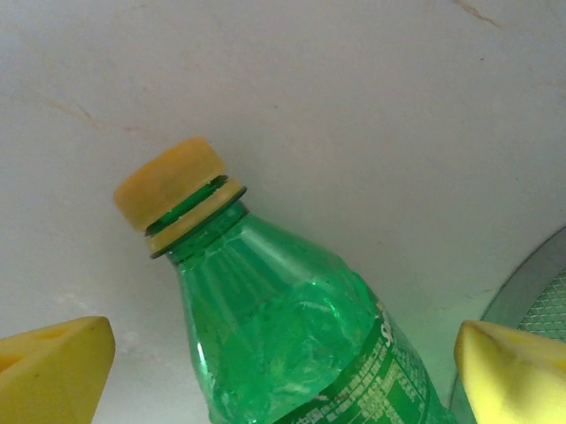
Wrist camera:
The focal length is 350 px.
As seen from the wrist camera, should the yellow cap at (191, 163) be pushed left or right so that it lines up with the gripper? Right
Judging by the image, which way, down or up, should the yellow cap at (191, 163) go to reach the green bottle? Down
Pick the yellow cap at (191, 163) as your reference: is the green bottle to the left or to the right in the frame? Right
